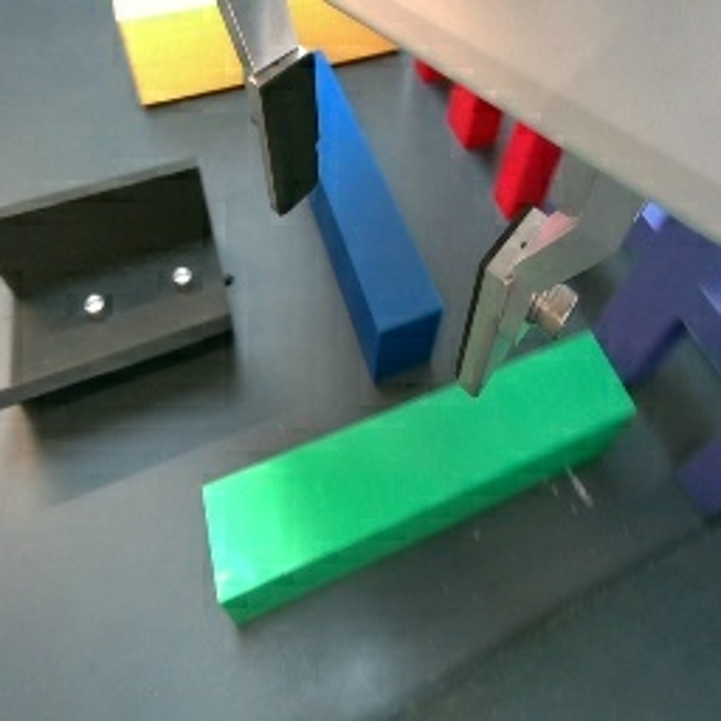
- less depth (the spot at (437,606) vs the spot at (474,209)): The spot at (437,606).
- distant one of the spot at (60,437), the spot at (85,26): The spot at (85,26).
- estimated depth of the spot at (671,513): 22.6 cm.
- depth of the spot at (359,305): 24.7 cm.
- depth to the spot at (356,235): 24.9 cm.
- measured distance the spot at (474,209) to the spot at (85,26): 37.0 cm.
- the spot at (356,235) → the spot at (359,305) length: 3.0 cm.
